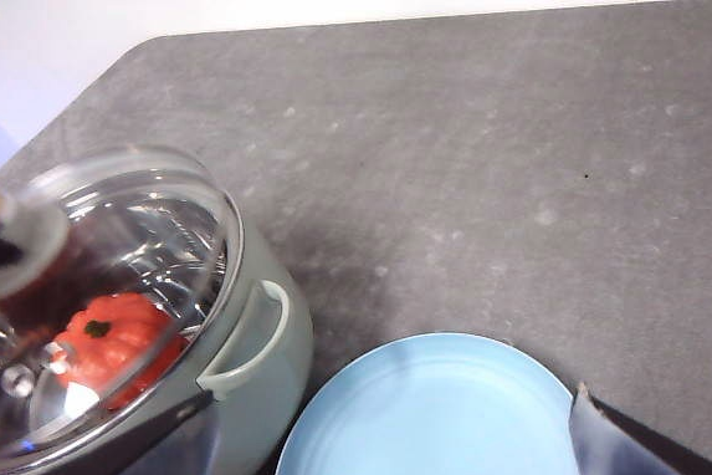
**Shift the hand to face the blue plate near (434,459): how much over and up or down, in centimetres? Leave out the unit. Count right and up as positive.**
2.6, -15.6

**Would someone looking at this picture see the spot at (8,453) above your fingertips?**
no

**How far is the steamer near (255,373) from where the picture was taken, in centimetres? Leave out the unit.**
29.7

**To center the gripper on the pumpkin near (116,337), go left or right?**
left

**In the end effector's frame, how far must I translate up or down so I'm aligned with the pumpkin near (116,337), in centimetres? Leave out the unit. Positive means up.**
-8.3

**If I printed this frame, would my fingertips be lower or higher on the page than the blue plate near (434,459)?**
higher

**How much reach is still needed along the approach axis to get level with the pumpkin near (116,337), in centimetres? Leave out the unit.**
21.2

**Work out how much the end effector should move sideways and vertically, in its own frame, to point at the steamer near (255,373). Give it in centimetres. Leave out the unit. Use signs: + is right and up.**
-7.4, -7.3

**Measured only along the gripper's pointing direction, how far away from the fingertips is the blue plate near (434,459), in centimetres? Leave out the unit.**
18.4

